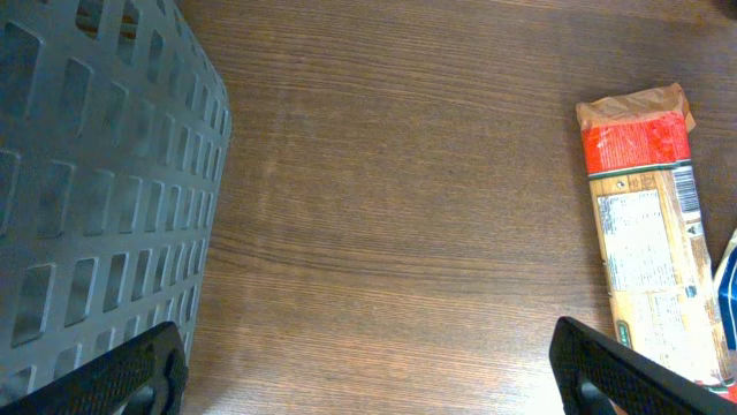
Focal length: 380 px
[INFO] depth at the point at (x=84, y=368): 7 cm
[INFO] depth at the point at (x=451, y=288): 34 cm
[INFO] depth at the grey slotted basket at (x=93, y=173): 17 cm
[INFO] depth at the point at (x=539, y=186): 35 cm
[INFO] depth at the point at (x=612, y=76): 35 cm
